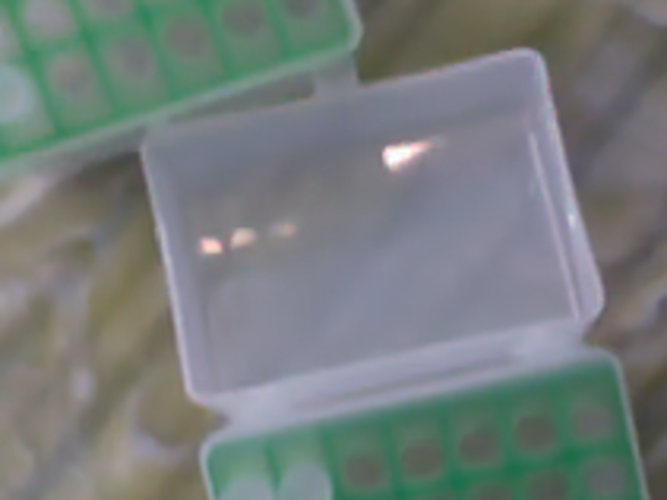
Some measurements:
What's the 3D distance the surface at column 428, row 115 to the surface at column 257, row 302, in centimeters? No need to be exact.
Approx. 11 centimeters
Of the two, the surface at column 26, row 90 and the surface at column 257, row 302, which one is farther back?
The surface at column 257, row 302
For this photo, is the surface at column 30, row 270 or the surface at column 428, row 115 closer to the camera?
The surface at column 428, row 115
Say the depth of the surface at column 453, row 11. I need it in centimeters. No need to be exact.
Approx. 53 centimeters
